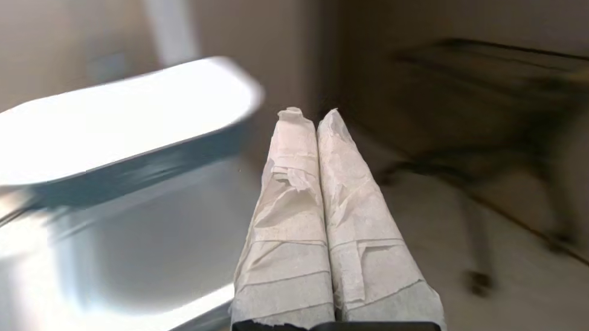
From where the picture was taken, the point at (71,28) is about 0.783 metres away.
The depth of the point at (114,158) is 0.487 metres.
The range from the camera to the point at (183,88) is 0.659 metres.
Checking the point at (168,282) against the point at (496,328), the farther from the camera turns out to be the point at (496,328).
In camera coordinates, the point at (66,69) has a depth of 0.815 metres.
